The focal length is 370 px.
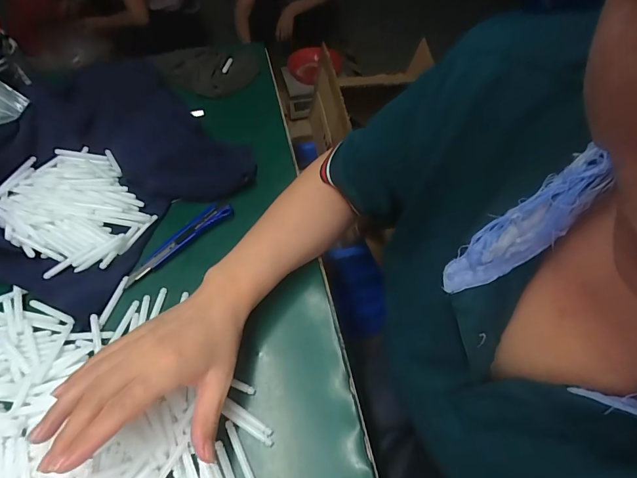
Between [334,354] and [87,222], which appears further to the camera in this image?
[87,222]

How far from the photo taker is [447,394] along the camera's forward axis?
0.894ft

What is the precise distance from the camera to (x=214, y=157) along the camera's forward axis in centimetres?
44.3

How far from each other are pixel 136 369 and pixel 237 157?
279 mm

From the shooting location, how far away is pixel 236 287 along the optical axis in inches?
12.41

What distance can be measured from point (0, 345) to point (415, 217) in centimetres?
38.4

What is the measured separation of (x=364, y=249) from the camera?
0.677 metres

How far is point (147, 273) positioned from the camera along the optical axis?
383 mm

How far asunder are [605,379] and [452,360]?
0.095 metres

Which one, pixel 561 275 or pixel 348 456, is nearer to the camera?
pixel 561 275

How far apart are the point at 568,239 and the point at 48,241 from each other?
0.455 metres

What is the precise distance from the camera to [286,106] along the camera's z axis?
133.2 centimetres

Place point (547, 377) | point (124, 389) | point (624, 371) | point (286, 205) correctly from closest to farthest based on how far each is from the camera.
point (624, 371) → point (547, 377) → point (124, 389) → point (286, 205)

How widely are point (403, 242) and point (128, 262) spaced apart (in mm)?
283

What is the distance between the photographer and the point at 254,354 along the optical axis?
0.345 meters

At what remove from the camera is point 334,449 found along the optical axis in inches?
11.79

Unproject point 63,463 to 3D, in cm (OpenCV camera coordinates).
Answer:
(-14.9, 13.1, 21.9)

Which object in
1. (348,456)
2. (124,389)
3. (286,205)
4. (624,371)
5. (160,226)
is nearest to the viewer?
(624,371)

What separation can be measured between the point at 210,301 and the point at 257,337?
0.074 m

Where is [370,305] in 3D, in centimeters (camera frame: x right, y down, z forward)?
(12.4, 15.8, 88.6)

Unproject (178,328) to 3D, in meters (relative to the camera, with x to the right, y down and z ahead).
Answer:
(-0.106, 0.068, 0.282)

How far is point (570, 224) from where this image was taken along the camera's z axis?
0.610 feet

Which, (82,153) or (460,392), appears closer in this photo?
(460,392)
